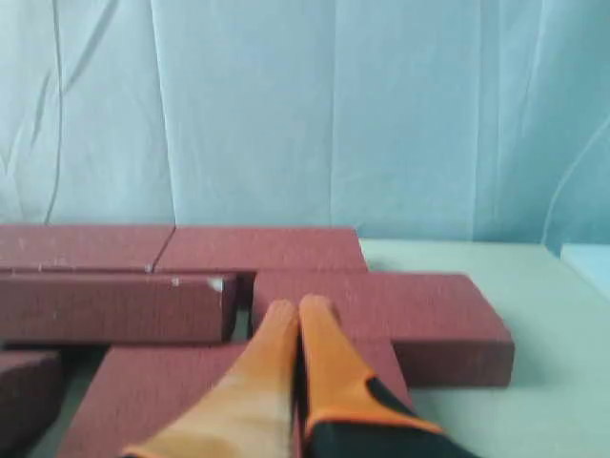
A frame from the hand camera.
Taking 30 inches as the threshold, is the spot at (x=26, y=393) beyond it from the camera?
no

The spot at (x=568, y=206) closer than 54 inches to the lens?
yes

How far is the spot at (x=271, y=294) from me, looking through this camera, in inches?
18 inches

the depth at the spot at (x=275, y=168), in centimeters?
70 centimeters

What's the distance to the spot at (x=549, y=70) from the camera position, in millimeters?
652 millimeters

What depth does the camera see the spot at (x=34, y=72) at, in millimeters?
657 millimeters

